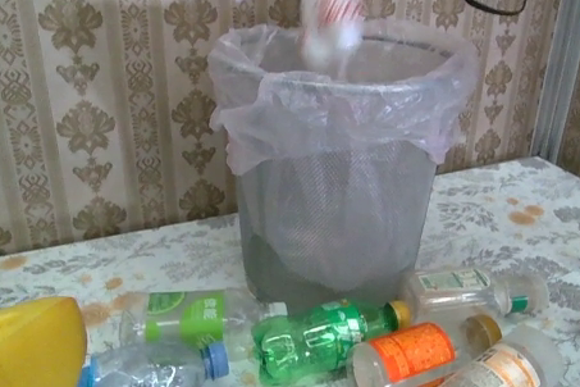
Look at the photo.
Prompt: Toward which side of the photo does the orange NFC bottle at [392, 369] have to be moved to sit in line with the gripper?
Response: left

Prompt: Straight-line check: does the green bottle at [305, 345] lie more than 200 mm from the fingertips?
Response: Yes.

